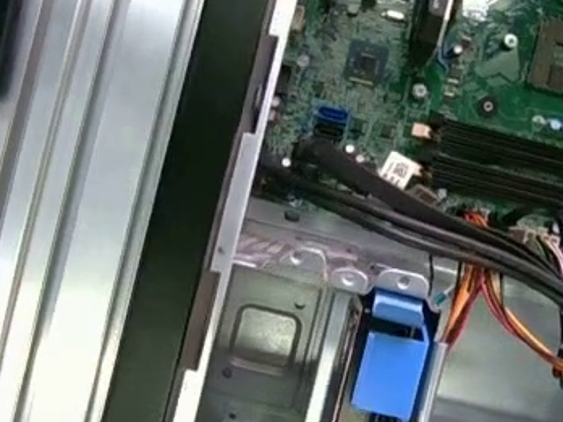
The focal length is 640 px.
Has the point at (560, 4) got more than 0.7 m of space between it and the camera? No.
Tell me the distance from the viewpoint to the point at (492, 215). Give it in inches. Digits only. 12.9
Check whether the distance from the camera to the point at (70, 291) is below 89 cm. Yes.
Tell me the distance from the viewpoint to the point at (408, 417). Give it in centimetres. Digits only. 21.0
